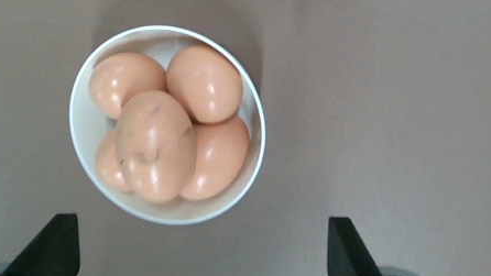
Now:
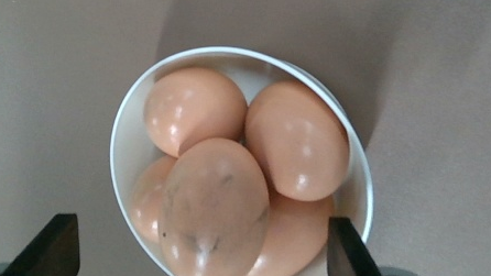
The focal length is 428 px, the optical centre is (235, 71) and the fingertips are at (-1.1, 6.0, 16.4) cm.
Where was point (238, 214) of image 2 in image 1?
[169, 131]
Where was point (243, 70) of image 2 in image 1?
[158, 48]
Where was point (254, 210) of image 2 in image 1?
[180, 127]
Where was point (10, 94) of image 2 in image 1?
out of view
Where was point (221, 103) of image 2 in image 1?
[145, 71]
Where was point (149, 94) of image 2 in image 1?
[90, 77]
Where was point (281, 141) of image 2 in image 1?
[192, 85]
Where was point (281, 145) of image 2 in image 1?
[193, 87]
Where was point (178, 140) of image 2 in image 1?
[119, 103]
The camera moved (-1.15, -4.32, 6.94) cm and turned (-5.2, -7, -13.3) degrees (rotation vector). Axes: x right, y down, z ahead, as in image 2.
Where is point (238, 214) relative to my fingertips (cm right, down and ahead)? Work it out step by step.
Same point in image 1: (169, 131)
Lens distortion: small
With the camera's turn undone = (169, 131) rotated by (5.2, 7, 13.3) degrees = (214, 81)
Shift in y = 81 − 214 = -133 px
Pixels from centre = 81 − 71 = 10 px
Depth = (focal length × move down − pixels from centre × move ahead) / shift = (428 × (-4.32) − 10 × 6.94) / (-133) = (-1848.96 − 69.4) / (-133) = -1918.36 / (-133) = 14.4 cm
Right of the camera = (x − centre x) × depth / focal length = (238 − 235) × 14.4 / 428 = 0.1 cm
Down from the camera = (y − centre y) × depth / focal length = (214 − 71) × 14.4 / 428 = 4.8 cm
From the fingertips = (right, down, depth) − fingertips = (0.1, 4.8, 14.4) − (-1.1, 6.0, 16.4) = (1.2, -1.2, -2.0) cm
Between the fingers? maybe
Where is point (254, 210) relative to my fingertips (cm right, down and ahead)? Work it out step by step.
Same point in image 1: (180, 127)
Lens distortion: small
With the camera's turn undone = (180, 127) rotated by (5.2, 7, 13.3) degrees = (226, 80)
Shift in y = 80 − 210 = -130 px
Pixels from centre = 80 − 71 = 9 px
Depth = (focal length × move down − pixels from centre × move ahead) / shift = (428 × (-4.32) − 9 × 6.94) / (-130) = (-1848.96 − 62.46) / (-130) = -1911.42 / (-130) = 14.7 cm
Right of the camera = (x − centre x) × depth / focal length = (254 − 235) × 14.7 / 428 = 0.7 cm
Down from the camera = (y − centre y) × depth / focal length = (210 − 71) × 14.7 / 428 = 4.8 cm
From the fingertips = (right, down, depth) − fingertips = (0.7, 4.8, 14.7) − (-1.1, 6.0, 16.4) = (1.8, -1.2, -1.7) cm
Between the fingers? maybe
